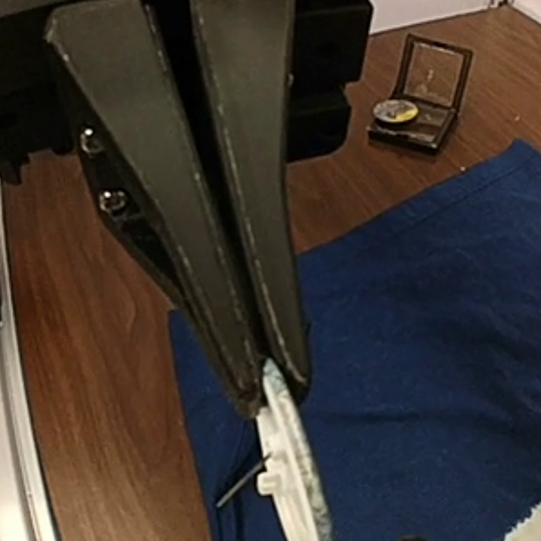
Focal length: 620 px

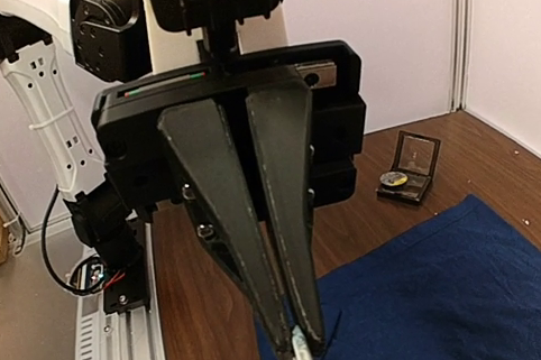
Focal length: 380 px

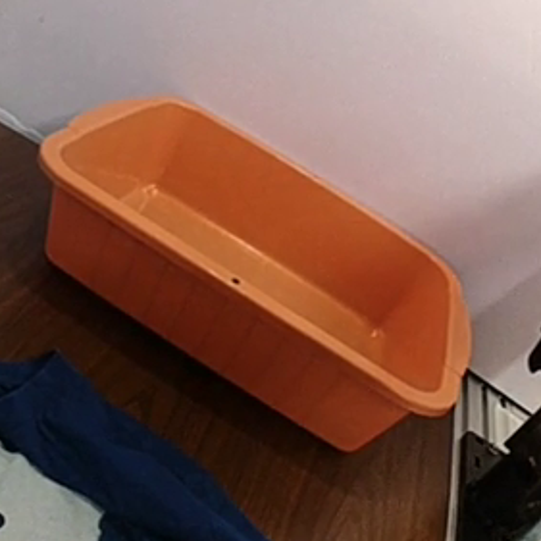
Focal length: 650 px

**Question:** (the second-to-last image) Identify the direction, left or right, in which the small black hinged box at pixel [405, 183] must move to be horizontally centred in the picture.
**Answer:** left

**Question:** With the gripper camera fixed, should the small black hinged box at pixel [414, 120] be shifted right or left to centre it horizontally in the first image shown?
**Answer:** left

